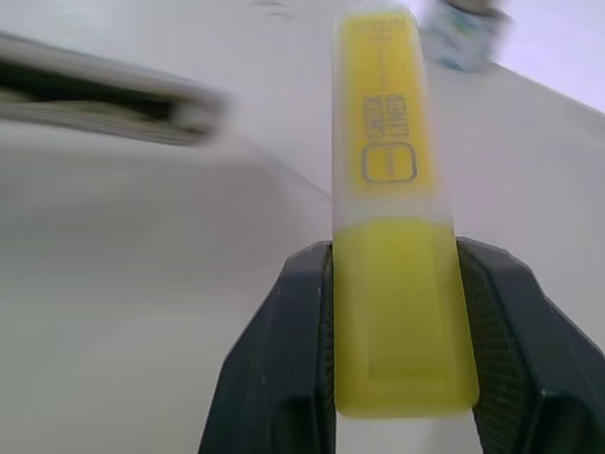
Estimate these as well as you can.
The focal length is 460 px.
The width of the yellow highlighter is 23 mm.
